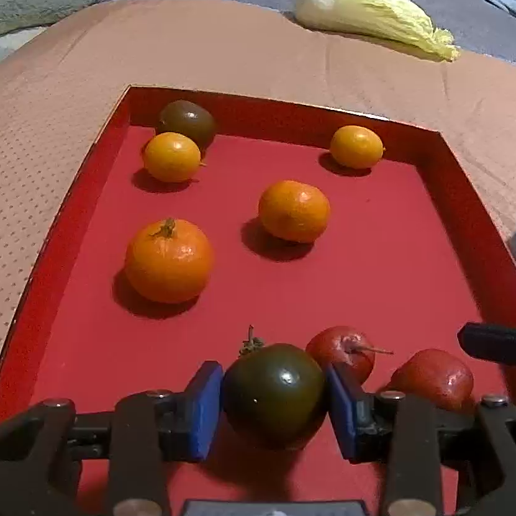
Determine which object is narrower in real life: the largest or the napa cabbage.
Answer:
the largest
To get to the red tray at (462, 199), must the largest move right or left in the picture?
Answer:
right
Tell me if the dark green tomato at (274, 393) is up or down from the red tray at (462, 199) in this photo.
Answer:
down
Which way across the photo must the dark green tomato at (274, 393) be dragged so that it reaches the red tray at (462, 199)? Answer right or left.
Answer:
right
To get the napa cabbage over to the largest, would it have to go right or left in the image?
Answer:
left
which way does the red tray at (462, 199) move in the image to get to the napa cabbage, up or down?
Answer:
up
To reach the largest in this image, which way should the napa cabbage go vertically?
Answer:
down
